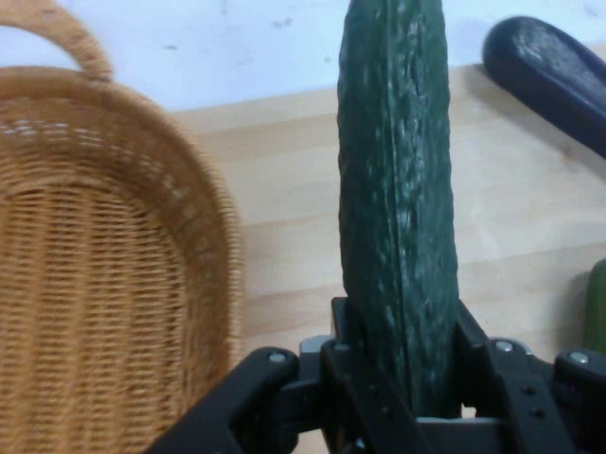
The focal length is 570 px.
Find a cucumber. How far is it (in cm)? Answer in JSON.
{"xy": [399, 254], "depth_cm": 14.8}
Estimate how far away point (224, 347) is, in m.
0.286
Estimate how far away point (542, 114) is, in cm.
38.7
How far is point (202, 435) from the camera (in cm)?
10.2
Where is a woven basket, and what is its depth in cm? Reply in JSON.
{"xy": [120, 250], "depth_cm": 36.6}
